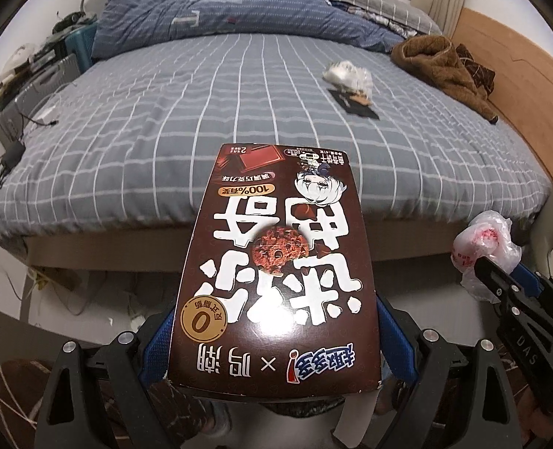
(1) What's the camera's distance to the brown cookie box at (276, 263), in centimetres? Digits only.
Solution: 10
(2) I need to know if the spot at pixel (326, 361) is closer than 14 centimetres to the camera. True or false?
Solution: True.
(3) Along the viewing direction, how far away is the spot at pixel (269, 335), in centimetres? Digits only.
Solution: 8
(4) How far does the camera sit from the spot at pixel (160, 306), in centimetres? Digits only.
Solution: 61
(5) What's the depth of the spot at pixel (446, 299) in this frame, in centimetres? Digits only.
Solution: 67
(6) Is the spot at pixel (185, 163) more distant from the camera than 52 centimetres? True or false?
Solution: False.
